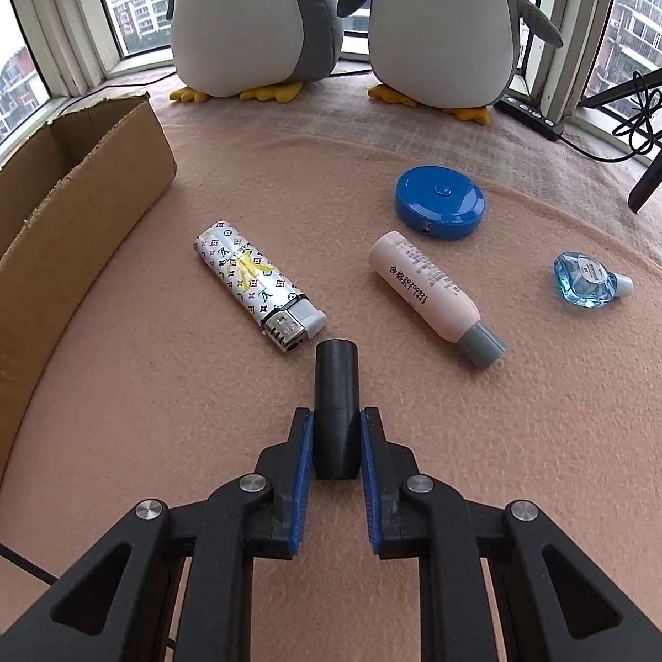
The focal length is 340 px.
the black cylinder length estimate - 5.2 cm
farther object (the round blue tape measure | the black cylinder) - The round blue tape measure
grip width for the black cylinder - 1.6 cm
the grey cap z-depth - 12.6 cm
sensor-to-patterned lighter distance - 14.6 cm
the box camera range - 12.1 cm
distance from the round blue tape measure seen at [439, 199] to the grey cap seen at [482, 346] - 8.4 cm
